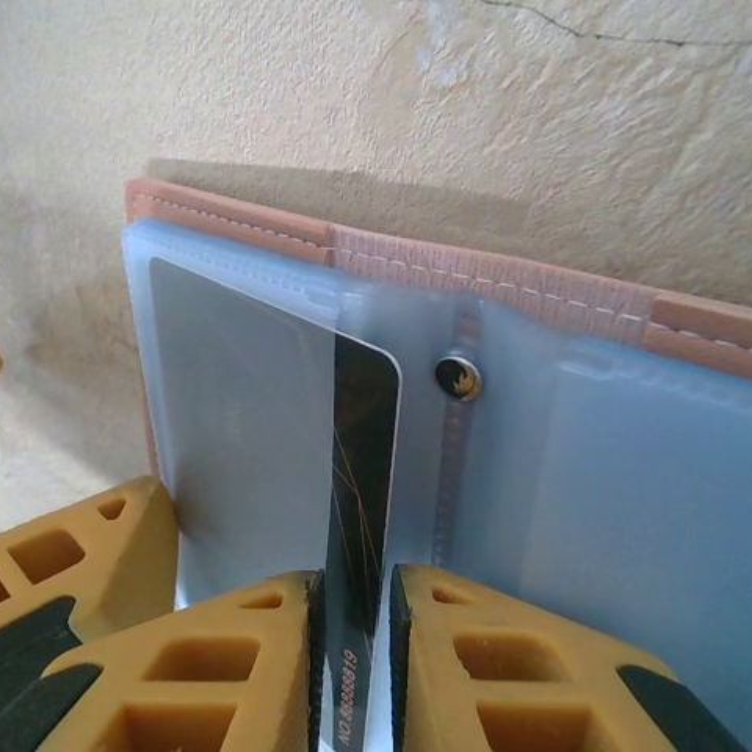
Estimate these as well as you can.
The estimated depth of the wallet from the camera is 7.3 centimeters.
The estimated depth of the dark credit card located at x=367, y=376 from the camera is 9.5 centimeters.
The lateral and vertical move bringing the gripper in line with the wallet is 3.2 centimeters right and 3.1 centimeters up.
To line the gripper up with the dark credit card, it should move 0.1 centimeters right and 2.9 centimeters up.
